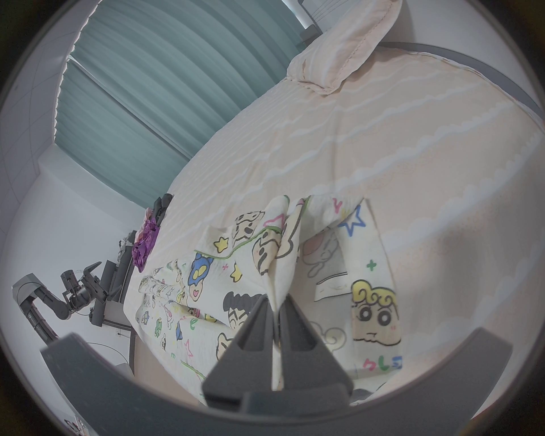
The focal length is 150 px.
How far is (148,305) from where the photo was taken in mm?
306

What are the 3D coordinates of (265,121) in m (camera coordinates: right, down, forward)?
(-0.021, -0.303, 0.409)

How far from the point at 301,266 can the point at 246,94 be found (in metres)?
1.567

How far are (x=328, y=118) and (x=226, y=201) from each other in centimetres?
24.0

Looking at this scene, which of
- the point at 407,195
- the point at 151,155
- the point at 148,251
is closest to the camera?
the point at 407,195

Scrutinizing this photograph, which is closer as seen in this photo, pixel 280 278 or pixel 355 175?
pixel 280 278

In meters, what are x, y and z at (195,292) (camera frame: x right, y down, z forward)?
(-0.087, 0.084, 0.144)

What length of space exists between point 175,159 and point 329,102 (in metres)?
1.921

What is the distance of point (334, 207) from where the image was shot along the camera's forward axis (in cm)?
10.8

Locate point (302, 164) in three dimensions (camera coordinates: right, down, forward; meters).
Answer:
(0.042, -0.074, 0.194)

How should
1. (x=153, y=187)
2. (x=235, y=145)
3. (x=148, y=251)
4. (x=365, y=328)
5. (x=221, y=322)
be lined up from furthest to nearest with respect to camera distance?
(x=153, y=187), (x=148, y=251), (x=235, y=145), (x=221, y=322), (x=365, y=328)

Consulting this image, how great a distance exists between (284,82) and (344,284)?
3.262ft

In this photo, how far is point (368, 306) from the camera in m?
0.081

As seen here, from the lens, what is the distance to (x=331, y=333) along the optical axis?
0.283 feet

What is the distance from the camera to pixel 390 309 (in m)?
0.071

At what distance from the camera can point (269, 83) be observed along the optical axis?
1.041m

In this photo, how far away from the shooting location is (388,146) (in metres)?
0.123

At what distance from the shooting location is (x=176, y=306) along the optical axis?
17.3 centimetres

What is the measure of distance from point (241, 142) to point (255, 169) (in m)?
0.235

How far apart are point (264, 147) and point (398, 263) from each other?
0.303 metres

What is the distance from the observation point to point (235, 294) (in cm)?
11.4

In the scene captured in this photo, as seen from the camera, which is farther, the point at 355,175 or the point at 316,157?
the point at 316,157

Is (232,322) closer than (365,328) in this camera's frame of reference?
No
